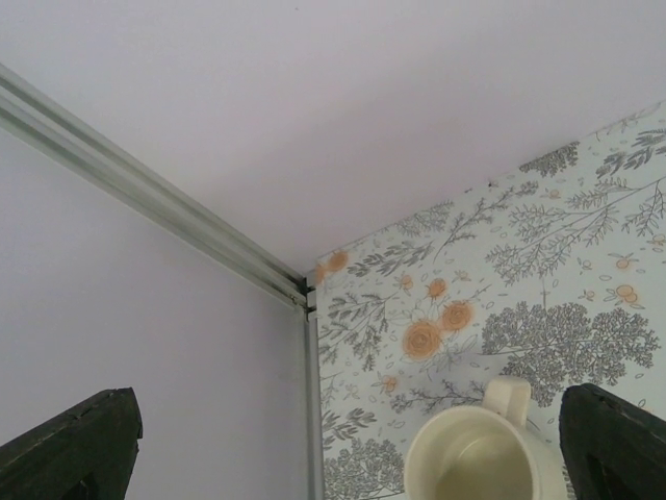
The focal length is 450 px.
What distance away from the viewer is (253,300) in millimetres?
535

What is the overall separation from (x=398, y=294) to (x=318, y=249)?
129mm

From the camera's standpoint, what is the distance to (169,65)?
35.9 cm

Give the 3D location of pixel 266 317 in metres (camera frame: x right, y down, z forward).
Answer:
(-0.079, 0.081, 0.544)

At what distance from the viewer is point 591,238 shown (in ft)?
1.280

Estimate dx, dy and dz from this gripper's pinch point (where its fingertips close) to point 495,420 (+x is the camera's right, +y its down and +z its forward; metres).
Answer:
(0.103, 0.077, 0.196)

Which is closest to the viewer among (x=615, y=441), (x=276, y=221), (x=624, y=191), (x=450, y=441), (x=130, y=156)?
(x=615, y=441)

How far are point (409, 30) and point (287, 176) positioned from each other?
18.2 centimetres

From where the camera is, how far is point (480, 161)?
1.517 feet

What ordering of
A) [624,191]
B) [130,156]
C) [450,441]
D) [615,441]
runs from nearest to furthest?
[615,441]
[450,441]
[624,191]
[130,156]

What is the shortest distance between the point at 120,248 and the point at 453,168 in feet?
1.090

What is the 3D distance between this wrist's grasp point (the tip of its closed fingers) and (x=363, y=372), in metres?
0.374

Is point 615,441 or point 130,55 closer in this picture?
point 615,441

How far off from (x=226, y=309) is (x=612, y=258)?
1.223 feet

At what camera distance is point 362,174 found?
1.532ft

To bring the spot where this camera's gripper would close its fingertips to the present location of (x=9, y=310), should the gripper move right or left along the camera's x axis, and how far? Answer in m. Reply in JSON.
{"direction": "left", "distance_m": 0.223}

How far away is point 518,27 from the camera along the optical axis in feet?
1.153

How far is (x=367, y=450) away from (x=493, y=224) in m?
0.251

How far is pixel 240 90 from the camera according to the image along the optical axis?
381 mm

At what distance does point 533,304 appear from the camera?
15.41 inches

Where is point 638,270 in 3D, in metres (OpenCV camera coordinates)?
(0.245, 0.016, 0.355)

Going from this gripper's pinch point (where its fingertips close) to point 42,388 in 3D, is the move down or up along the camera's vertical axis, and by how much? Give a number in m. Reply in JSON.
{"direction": "down", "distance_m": 0.059}

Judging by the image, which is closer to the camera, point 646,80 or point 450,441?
point 450,441

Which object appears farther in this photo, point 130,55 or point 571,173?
point 571,173

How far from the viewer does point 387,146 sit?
43.9 cm

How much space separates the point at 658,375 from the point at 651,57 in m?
0.265

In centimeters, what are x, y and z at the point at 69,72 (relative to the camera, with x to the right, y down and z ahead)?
(-21.0, -14.1, 35.7)
